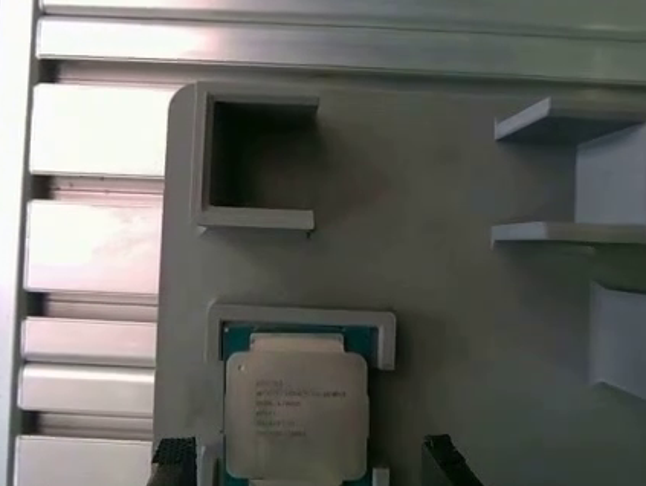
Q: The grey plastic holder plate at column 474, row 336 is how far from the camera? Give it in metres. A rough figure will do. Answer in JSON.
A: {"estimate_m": 0.20}
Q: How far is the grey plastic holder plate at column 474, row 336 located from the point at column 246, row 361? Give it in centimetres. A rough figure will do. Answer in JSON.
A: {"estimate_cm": 8}
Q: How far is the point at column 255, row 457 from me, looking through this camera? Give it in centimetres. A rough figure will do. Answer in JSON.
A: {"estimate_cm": 18}
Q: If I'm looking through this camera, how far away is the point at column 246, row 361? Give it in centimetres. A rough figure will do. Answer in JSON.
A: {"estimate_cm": 18}
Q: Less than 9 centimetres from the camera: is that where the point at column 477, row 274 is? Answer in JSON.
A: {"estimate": false}
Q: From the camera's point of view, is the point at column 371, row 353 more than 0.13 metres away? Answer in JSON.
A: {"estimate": true}
